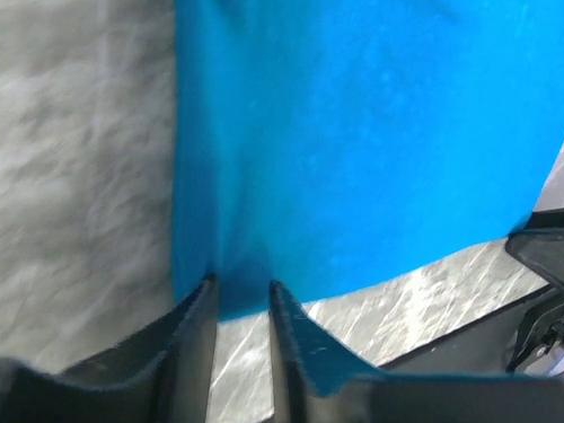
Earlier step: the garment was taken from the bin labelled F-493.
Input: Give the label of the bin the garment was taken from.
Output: The garment was taken from the bin labelled F-493.
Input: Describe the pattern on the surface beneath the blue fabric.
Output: It is grey with rows of lighter, streaky patches.
Input: How far does the shirt near [375, 121] lie from the point of view of this shot? No need to be exact.
Output: 0.16 meters.
Input: Depth of the spot at pixel [344, 2] from the viewer? No need to be exact.
Output: 0.13 meters.
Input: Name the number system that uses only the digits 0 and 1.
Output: Binary
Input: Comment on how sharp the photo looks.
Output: The photo is rather soft and blurry, with little fine detail.
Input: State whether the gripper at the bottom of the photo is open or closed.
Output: Slightly open
Input: Depth-wise, which is further back, the spot at pixel [285, 147] or the spot at pixel [78, 200]?
Output: The spot at pixel [285, 147].
